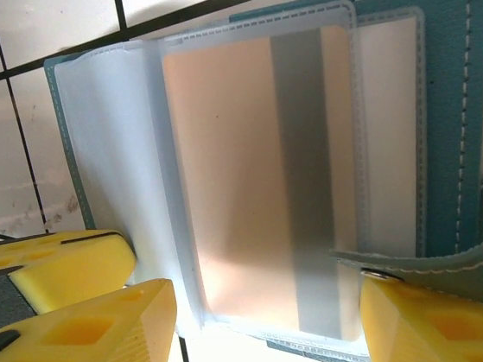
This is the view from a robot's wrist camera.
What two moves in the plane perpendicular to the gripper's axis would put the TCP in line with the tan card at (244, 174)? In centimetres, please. 0.7 to the left and 2.9 up
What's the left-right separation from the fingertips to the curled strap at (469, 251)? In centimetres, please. 3.9 to the right
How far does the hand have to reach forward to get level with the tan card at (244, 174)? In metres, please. 0.017
